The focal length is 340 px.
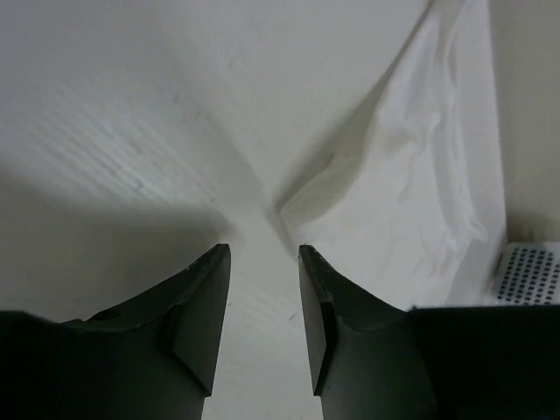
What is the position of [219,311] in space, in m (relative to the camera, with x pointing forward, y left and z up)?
(0.126, 0.020, -0.036)

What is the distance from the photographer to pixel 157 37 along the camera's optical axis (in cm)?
12.1

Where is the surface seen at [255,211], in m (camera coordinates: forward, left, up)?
(0.172, 0.009, 0.002)

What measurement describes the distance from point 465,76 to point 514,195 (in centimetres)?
35.3

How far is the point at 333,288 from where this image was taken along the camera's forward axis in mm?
93

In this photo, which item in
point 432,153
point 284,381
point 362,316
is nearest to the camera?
point 362,316

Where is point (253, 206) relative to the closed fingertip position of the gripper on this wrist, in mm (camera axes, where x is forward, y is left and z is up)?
(21, 5, 21)

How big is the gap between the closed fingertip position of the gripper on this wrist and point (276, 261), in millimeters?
43

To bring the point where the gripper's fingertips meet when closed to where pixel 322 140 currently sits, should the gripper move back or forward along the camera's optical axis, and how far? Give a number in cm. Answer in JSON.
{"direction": "forward", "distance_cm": 4.9}

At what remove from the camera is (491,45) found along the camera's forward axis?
375mm

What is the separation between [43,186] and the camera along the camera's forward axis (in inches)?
4.16

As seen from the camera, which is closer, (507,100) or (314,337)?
(314,337)

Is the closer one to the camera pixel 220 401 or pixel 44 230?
pixel 44 230

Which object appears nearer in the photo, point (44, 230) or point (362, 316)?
point (362, 316)

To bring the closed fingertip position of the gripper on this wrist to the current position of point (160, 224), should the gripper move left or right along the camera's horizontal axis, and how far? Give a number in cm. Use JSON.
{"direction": "left", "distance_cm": 4.1}

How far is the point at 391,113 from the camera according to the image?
9.78 inches

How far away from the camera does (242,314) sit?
0.181 m

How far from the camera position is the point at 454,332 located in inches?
1.27

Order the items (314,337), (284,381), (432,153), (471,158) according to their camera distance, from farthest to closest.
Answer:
1. (471,158)
2. (432,153)
3. (284,381)
4. (314,337)

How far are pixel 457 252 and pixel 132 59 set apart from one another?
450mm

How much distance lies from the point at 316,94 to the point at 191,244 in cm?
10.6

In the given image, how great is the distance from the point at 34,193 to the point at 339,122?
161 millimetres

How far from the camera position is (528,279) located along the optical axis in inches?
24.08

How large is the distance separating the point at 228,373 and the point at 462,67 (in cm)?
34.1

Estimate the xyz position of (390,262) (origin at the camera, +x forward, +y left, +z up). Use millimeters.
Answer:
(300, -103, -42)

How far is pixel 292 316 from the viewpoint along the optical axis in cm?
21.2

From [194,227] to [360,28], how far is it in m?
0.155
